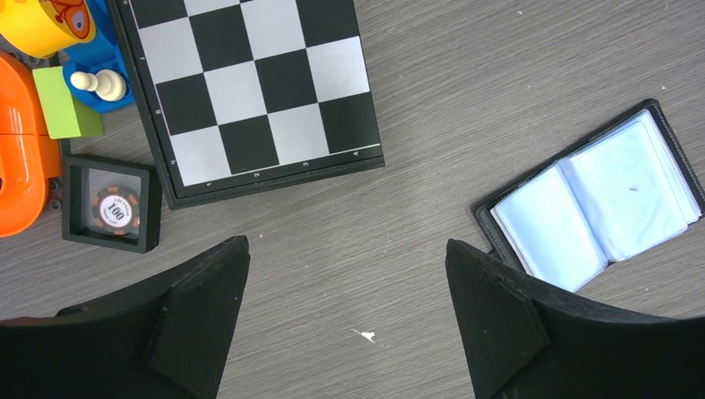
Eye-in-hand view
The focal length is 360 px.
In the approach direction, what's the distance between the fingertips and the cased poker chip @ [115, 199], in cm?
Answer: Approximately 10.5 cm.
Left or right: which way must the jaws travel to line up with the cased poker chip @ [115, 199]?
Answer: Left, that's it.
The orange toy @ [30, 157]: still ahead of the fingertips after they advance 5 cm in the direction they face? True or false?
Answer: True.
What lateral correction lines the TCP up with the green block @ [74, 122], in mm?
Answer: Something like 202 mm to the left.
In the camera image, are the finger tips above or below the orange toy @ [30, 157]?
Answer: The finger tips appear below the orange toy @ [30, 157] in the camera image.
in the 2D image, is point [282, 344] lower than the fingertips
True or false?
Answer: True.
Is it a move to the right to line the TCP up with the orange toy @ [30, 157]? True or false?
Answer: False.
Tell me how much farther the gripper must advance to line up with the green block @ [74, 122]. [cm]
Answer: Approx. 13.2 cm.
